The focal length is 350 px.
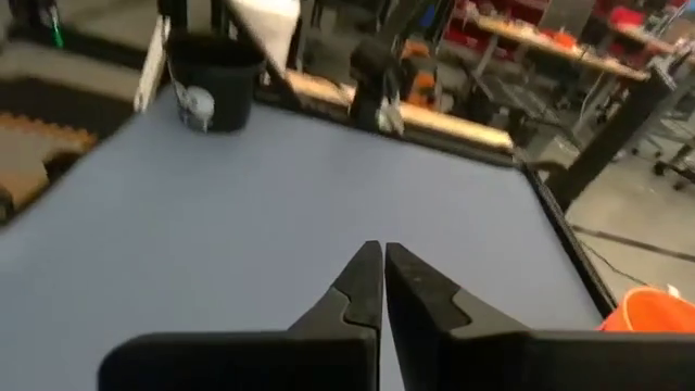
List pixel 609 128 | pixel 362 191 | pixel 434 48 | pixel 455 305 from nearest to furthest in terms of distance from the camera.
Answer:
pixel 455 305
pixel 362 191
pixel 609 128
pixel 434 48

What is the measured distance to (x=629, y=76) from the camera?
3.017m

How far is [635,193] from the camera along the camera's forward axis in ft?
9.881

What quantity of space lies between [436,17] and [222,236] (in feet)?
11.251

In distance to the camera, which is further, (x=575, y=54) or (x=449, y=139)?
(x=575, y=54)

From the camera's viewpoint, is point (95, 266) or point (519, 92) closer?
point (95, 266)

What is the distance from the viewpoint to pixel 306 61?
264.0 centimetres

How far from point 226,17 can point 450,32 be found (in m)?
3.231

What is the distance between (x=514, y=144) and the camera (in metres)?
0.804

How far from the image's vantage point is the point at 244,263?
390 millimetres

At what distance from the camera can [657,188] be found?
322.4 centimetres

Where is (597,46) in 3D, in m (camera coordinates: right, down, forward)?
(2.503, -1.534, 3.505)

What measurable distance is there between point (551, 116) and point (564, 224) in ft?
6.217

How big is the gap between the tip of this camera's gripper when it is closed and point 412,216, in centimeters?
43.0

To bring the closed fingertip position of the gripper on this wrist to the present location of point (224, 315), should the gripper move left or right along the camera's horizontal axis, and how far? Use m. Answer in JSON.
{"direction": "left", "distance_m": 0.134}

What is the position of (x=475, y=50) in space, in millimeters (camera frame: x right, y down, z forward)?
(1202, -1419, 3357)

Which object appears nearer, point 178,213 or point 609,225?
point 178,213

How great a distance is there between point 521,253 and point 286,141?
1.362 feet

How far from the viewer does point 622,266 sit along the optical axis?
2147 mm

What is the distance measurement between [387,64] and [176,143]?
14.34 inches

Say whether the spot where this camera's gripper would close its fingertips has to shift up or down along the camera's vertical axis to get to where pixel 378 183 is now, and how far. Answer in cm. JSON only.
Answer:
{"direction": "up", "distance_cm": 4.2}

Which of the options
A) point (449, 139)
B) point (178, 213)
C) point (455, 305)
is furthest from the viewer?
point (449, 139)

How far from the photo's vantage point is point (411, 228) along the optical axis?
0.512 meters

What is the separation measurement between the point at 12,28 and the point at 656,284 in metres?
2.983

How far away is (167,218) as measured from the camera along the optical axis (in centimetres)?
40.3

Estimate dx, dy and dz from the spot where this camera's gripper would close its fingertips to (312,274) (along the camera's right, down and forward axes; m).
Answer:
(-0.055, 0.070, 0.296)

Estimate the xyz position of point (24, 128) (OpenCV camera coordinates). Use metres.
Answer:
(-0.412, -0.087, 0.438)
